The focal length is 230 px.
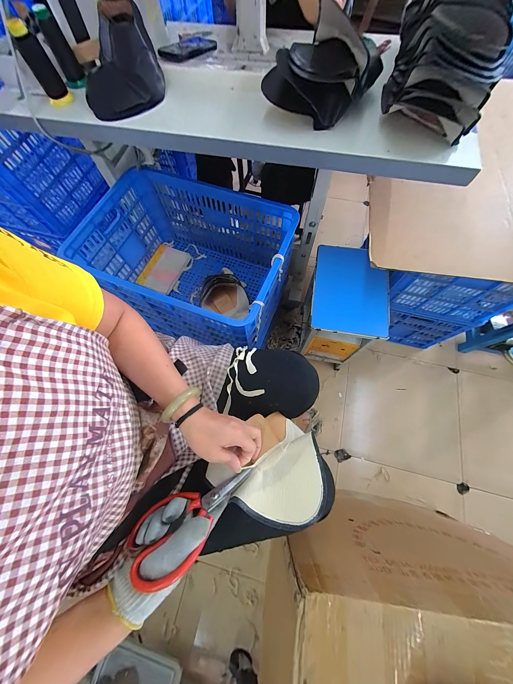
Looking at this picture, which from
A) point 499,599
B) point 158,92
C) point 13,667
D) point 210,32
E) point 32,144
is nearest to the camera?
point 13,667

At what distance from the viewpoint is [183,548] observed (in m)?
0.269

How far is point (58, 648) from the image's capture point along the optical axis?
23.5cm

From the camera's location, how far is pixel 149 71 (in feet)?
1.789

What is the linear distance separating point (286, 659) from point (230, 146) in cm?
150.3

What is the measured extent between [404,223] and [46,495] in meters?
0.887

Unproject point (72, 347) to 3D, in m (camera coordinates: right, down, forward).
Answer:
(-0.169, 0.005, 0.208)

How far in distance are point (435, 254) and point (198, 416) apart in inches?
26.92

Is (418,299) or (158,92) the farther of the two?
(418,299)

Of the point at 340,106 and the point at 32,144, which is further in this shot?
the point at 32,144

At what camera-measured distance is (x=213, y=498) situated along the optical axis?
327 millimetres

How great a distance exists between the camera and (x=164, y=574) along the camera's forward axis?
25.8cm

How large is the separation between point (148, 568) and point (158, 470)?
0.363 feet

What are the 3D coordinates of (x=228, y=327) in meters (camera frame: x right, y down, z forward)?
(-0.077, -0.038, 0.611)

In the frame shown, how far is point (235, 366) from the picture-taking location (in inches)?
16.84

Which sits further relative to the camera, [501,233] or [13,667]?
[501,233]

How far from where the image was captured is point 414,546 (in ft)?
1.637

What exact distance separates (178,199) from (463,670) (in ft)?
3.926

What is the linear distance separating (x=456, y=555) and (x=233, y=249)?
1087mm

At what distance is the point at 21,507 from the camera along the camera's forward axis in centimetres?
15.6

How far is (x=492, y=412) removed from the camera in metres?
1.001

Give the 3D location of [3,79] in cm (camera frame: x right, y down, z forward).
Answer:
(-64.5, -66.9, 57.6)

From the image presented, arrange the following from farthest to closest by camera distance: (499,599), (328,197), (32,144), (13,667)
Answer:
(328,197), (32,144), (499,599), (13,667)
